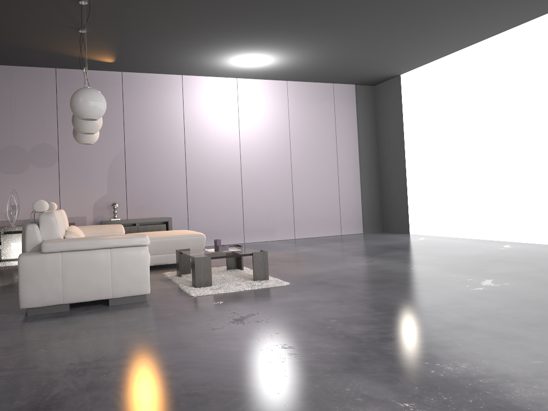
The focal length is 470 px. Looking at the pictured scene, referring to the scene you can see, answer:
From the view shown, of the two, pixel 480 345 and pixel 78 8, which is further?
pixel 78 8

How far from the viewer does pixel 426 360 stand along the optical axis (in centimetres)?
216

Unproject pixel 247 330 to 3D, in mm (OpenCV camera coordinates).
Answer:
(-156, 879, 2799)

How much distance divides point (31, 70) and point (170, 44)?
2445 millimetres

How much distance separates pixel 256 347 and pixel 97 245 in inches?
69.0

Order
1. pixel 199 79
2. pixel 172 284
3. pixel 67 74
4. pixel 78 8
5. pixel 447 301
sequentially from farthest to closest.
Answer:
1. pixel 199 79
2. pixel 67 74
3. pixel 78 8
4. pixel 172 284
5. pixel 447 301

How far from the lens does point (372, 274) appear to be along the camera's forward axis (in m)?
4.55

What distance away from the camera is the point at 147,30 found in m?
6.07

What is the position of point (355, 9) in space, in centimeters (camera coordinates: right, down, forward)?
(98, -208, 570)

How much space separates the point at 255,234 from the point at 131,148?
2.63m

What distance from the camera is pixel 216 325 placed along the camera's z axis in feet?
9.69

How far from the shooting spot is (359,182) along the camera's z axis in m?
9.49

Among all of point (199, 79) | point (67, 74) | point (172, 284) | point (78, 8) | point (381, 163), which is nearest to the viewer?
point (172, 284)

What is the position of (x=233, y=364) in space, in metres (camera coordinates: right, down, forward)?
(-0.19, 0.86, 2.24)

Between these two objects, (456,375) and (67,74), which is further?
(67,74)

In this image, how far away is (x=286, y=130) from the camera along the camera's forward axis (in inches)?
352

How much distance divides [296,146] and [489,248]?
4.02 meters

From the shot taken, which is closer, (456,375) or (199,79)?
(456,375)

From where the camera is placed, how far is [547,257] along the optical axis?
16.9ft

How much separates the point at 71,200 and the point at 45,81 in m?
1.92

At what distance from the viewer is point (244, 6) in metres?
5.46

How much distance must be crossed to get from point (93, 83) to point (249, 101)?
2.66m

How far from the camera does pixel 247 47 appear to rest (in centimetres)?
692
